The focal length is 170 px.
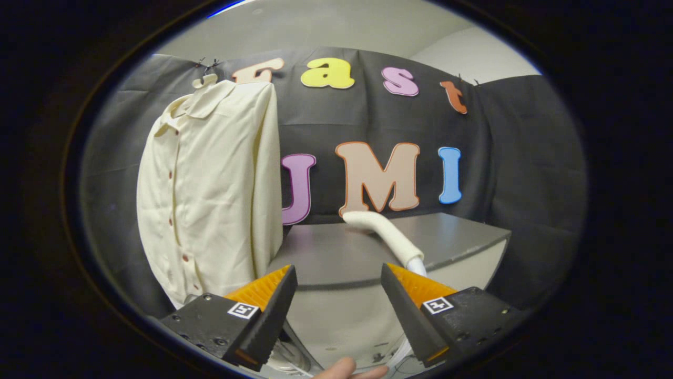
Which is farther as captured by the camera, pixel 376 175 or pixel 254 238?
pixel 376 175

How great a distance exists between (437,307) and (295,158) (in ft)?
1.97

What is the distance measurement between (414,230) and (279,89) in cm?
75.1

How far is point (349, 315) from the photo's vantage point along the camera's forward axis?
0.622ft

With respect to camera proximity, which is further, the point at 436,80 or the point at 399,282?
the point at 436,80

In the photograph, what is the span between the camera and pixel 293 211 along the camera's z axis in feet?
2.00

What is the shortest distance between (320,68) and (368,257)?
820mm

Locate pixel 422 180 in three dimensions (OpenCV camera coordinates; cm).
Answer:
(34.4, -7.6, 66.6)

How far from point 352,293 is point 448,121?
89.6 cm

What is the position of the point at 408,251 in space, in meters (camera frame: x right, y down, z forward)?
(0.099, 0.092, 0.227)

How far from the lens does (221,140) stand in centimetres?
21.5

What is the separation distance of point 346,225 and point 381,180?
0.26 m

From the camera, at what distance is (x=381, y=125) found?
612 millimetres

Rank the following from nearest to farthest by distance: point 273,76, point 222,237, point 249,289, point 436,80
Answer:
point 249,289 < point 222,237 < point 273,76 < point 436,80

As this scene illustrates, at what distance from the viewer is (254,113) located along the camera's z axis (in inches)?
9.20

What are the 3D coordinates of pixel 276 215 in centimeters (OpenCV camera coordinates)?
(-11.3, 3.8, 28.7)

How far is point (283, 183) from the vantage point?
23.56 inches

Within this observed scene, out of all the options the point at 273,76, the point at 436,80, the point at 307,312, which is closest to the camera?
the point at 307,312

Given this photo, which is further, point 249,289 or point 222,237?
point 222,237

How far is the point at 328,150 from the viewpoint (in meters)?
0.59

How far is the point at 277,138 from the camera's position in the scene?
0.935ft

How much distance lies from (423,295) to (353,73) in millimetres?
846

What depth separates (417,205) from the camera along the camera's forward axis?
0.68m
